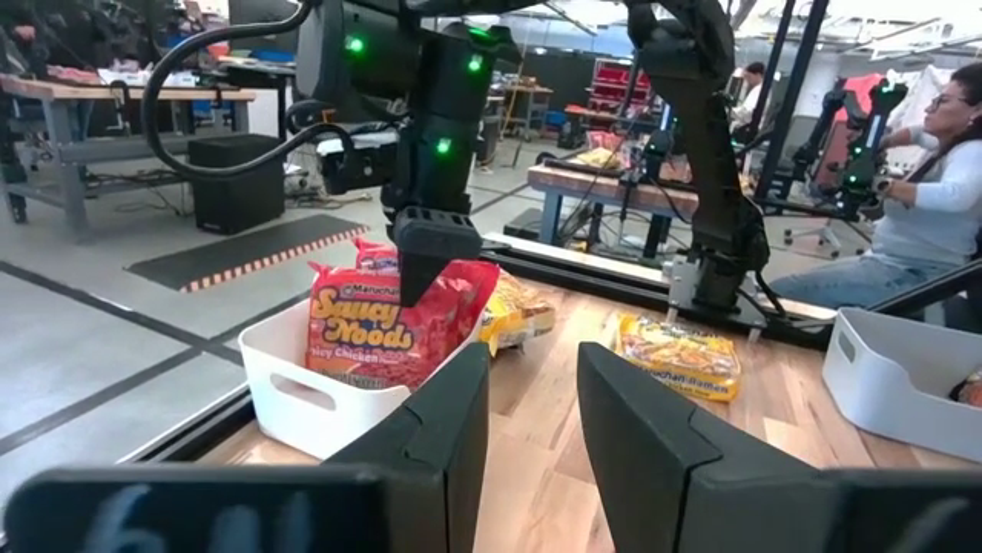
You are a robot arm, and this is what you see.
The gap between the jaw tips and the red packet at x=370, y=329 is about 33 cm.
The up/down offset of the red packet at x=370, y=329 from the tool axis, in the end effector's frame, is 13 cm down.
